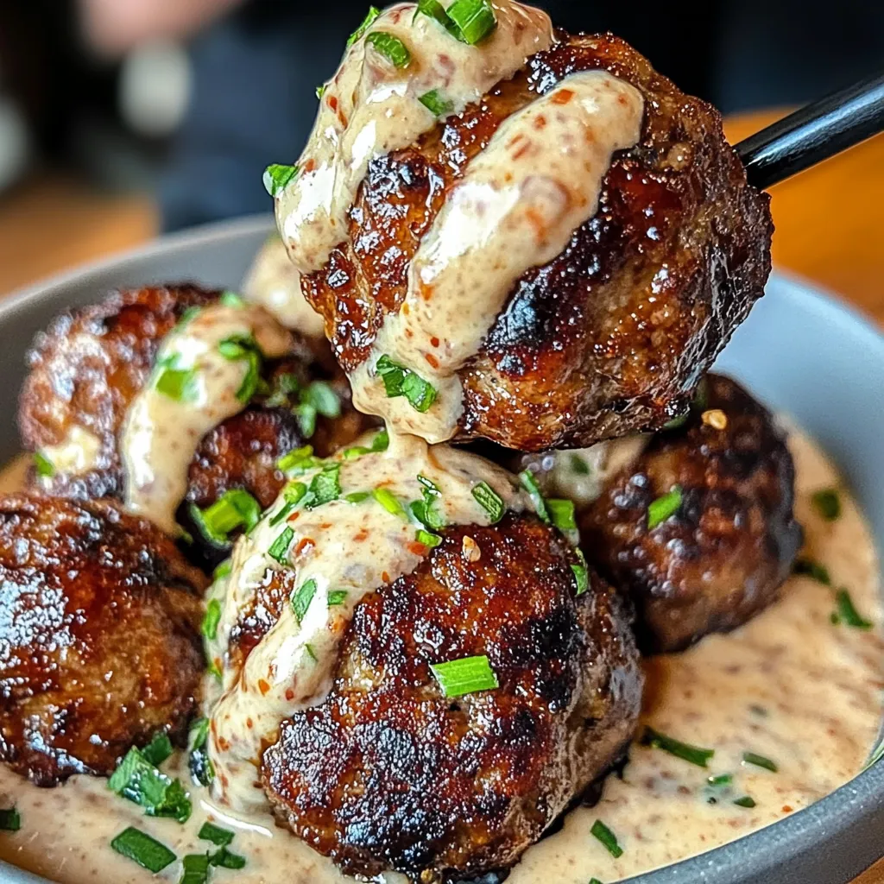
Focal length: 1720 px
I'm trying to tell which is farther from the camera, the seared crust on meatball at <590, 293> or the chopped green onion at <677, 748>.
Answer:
The chopped green onion
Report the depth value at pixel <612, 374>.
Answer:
Approx. 6.4 in
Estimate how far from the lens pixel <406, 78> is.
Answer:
Approx. 6.3 in
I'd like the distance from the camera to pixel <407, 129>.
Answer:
Approx. 6.3 in
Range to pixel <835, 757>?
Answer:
Approx. 7.2 in
